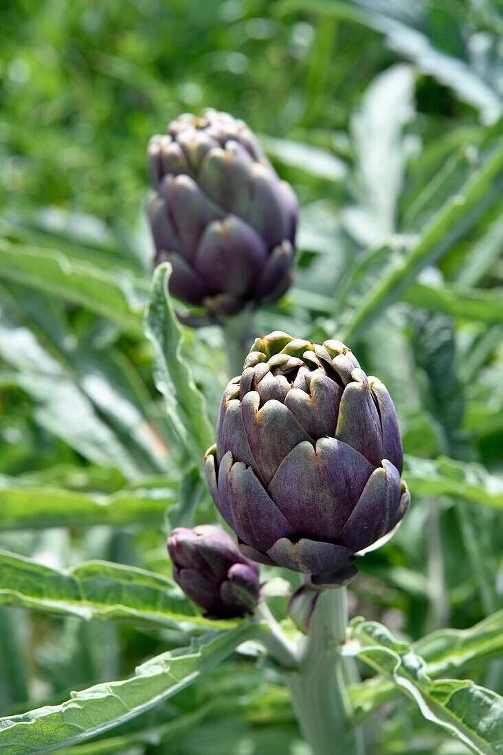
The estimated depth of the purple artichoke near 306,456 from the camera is 20.9 in.
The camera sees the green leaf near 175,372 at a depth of 25.8 in.
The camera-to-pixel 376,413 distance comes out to 21.3 in.
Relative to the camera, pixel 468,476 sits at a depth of 28.5 in.
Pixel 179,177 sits 29.4 in from the camera.
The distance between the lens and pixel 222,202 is 29.8 in.
